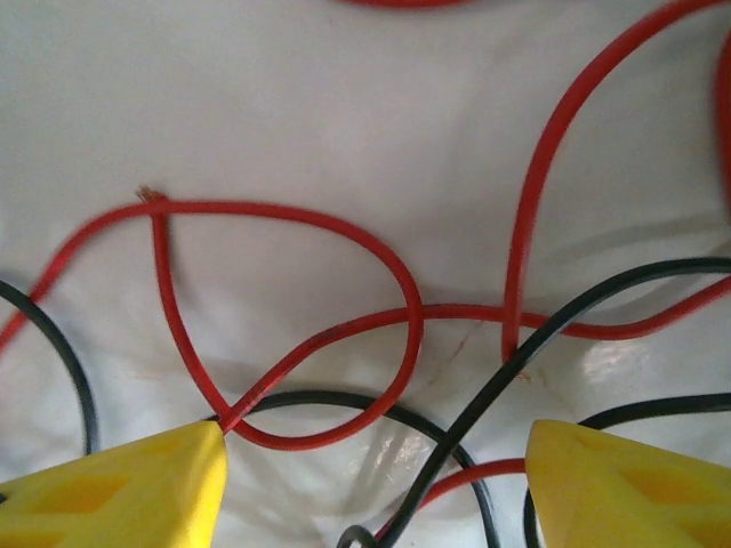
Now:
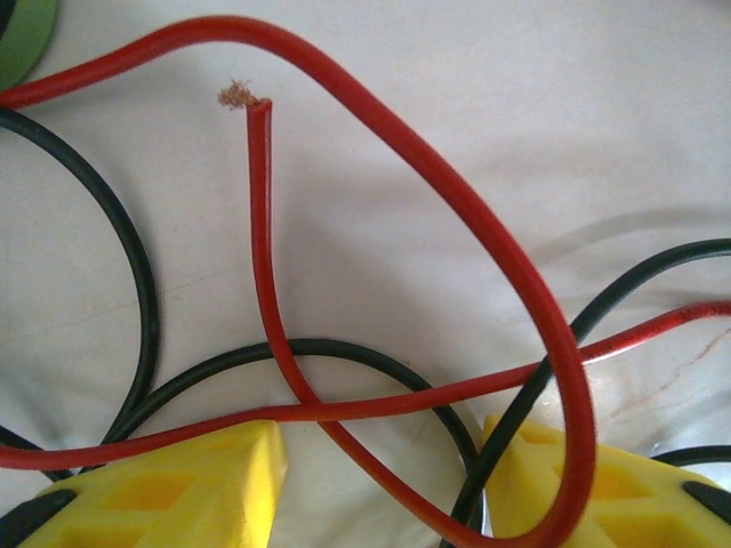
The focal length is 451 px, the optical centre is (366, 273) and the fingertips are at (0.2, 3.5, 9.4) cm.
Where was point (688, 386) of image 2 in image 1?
[455, 379]
